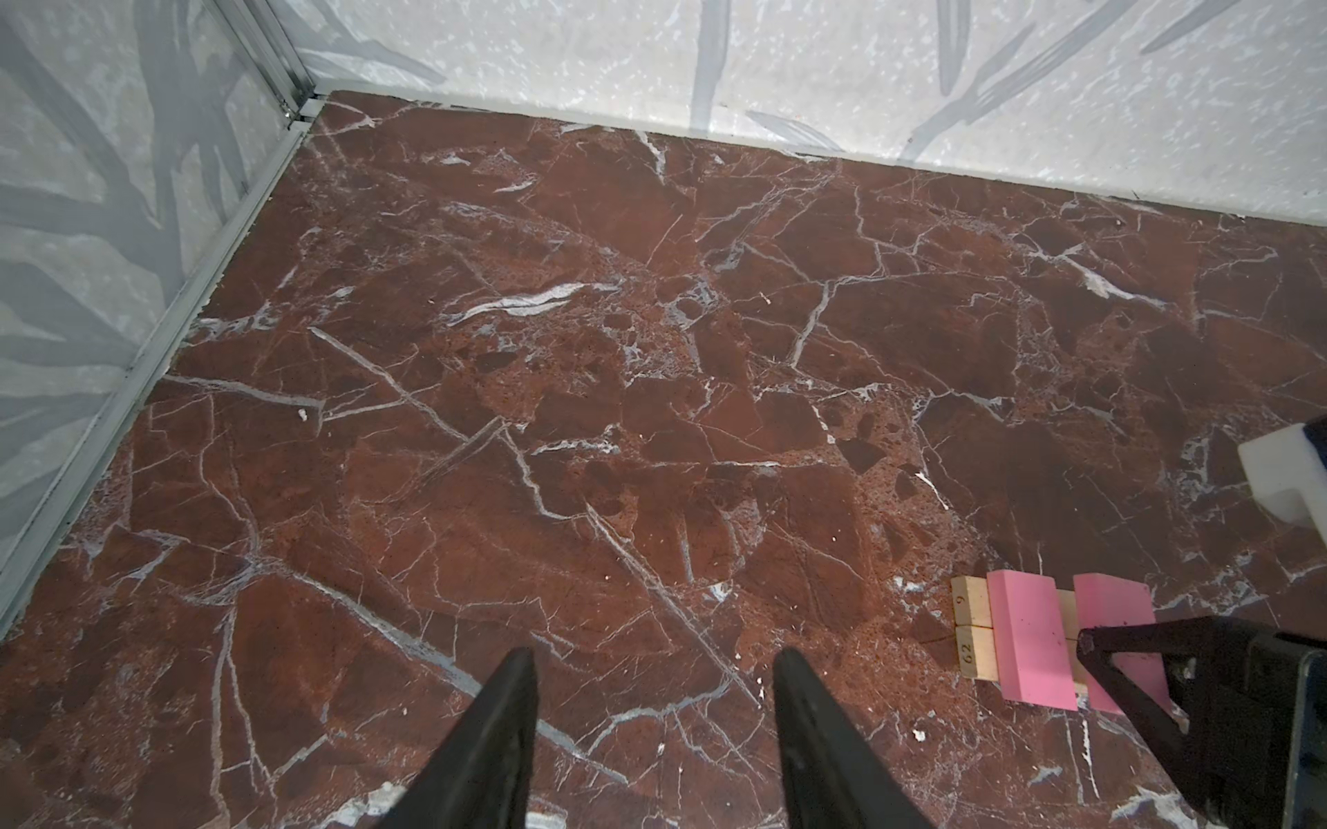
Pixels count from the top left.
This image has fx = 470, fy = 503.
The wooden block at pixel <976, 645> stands 15 mm high.
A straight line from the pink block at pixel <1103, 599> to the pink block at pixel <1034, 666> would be 47 mm long.
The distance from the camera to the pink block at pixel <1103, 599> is 235 mm.
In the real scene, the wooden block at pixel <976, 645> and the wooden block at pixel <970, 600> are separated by 22 mm, point to point.
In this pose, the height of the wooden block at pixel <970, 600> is 15 mm.
